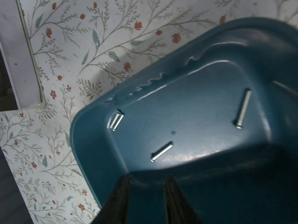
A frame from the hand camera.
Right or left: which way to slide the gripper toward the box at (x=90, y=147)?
left
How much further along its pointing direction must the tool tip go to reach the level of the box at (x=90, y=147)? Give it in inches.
3.1
